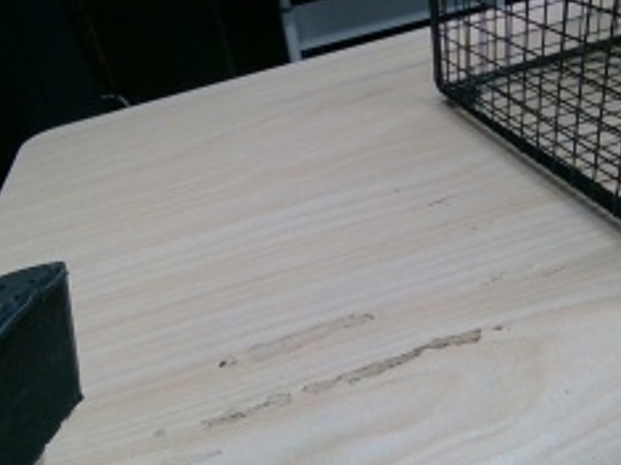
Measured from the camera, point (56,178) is 37.6 cm away.
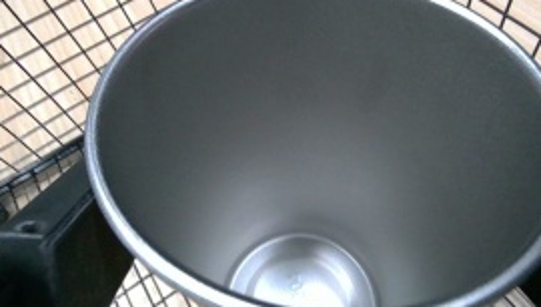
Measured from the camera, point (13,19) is 31.0 cm away.
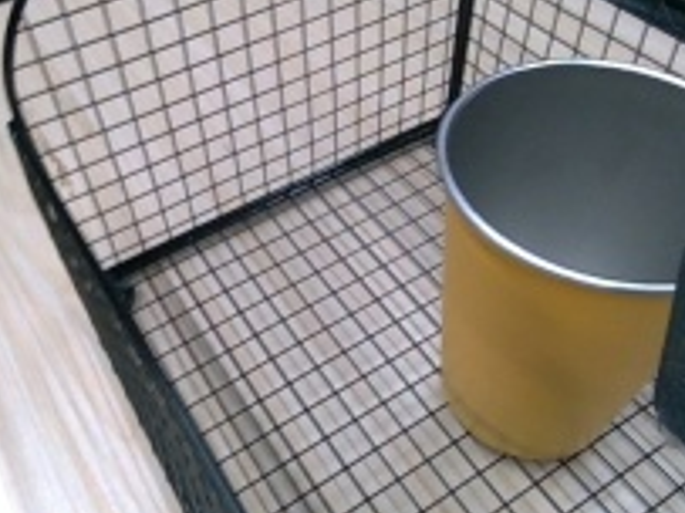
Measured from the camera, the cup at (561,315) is 18.4 cm away.
